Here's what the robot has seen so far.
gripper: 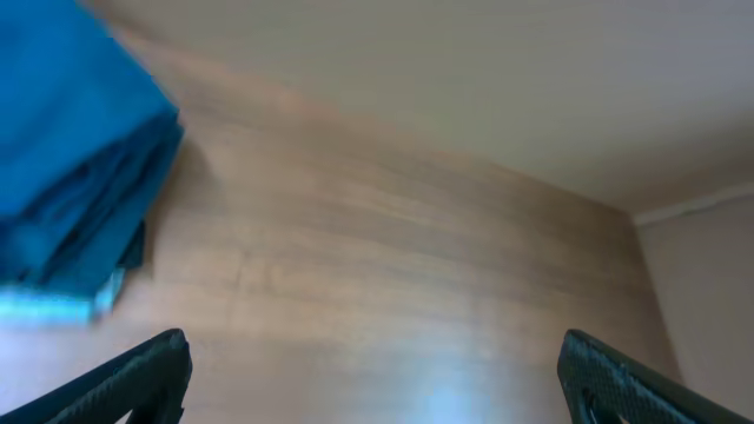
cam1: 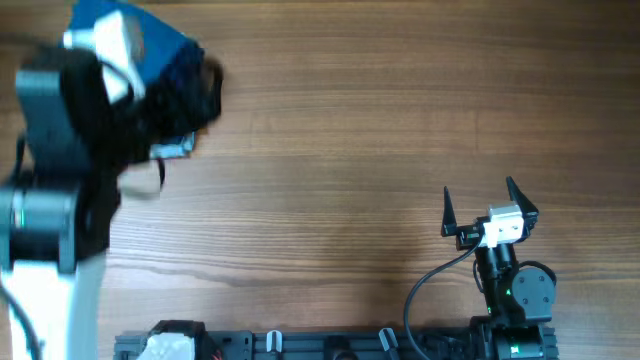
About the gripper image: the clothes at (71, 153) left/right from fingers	10 inches to the left
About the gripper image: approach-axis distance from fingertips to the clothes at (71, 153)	9 inches
